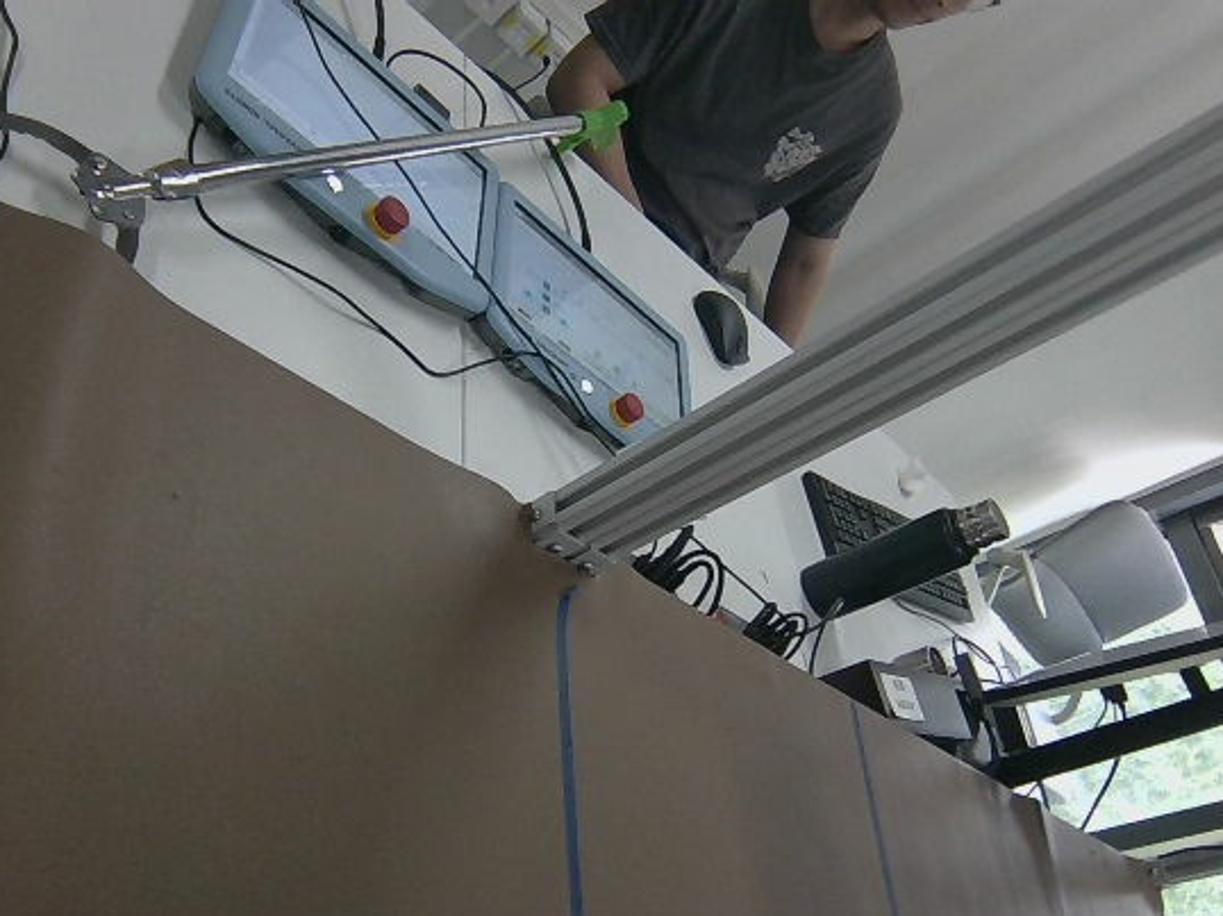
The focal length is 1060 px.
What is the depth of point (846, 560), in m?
1.223
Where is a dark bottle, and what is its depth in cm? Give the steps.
Location: (937, 544)
Edge pixels: (809, 598), (1001, 515)
Size in the image = sqrt((1001 - 809)**2 + (598 - 515)**2) = 209 px
Real size ~ 22.5 cm
Depth = focal length * real size / size in the image = 1060 * 22.5 / 209 = 114.1 cm
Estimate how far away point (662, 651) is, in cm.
77.1
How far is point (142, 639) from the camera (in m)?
0.466
